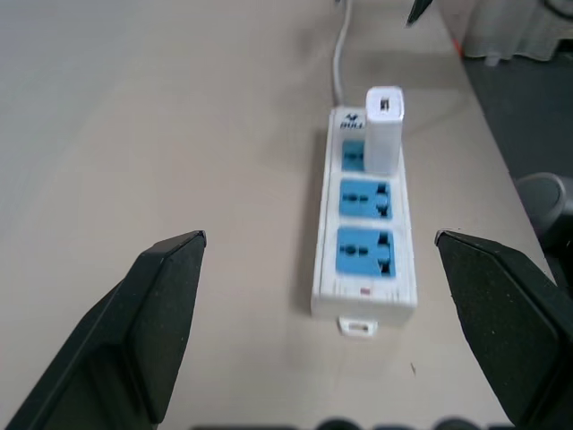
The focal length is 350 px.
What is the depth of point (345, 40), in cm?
42.8
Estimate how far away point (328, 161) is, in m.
0.255
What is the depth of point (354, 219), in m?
0.221
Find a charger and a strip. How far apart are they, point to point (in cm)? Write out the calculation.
Charger: at (384, 130), depth ≈ 21.4 cm
Strip: at (367, 238), depth ≈ 21.2 cm
Offset across the image ≈ 6.7 cm
Depth offset = 21.4 - 21.2 = 0.2 cm
Straight-line distance = sqrt(offset across the image^2 + depth offset^2) = sqrt(6.7^2 + 0.2^2) = 6.7 cm
